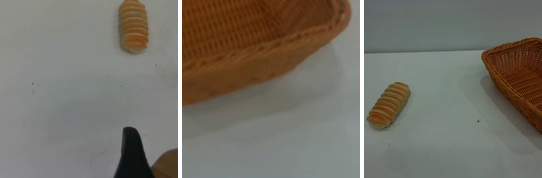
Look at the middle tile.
Need the farther of pixel (256, 4) and pixel (227, 124) from the camera.
Answer:
Pixel (256, 4).
What distance is pixel (250, 147) from the camera at?
Answer:
It's roughly 46.3 centimeters from the lens.
Distance, pixel (227, 124) to pixel (256, 4)?
Answer:
It comes to 14.2 centimeters.
